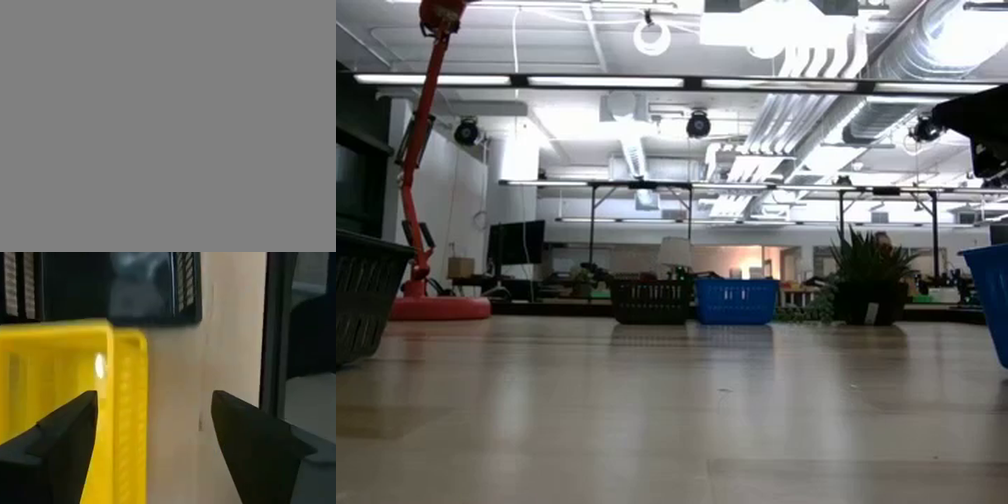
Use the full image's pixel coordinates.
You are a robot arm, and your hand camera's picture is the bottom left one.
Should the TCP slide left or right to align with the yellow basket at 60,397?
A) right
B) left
B)
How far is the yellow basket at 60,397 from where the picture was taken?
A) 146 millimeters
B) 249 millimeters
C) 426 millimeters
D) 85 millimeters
B)
